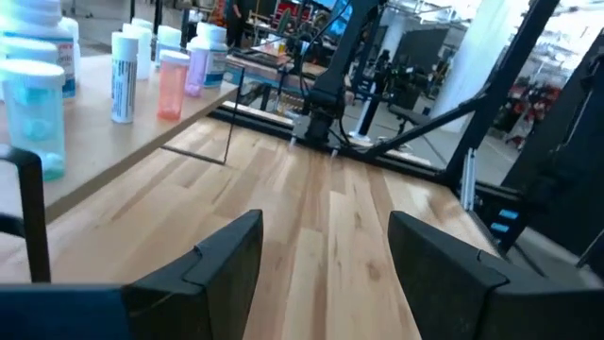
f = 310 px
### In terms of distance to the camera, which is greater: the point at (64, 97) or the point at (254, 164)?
The point at (254, 164).

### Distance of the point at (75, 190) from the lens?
17 cm.

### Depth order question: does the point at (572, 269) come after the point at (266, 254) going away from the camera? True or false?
True.

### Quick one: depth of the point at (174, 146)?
57 cm.

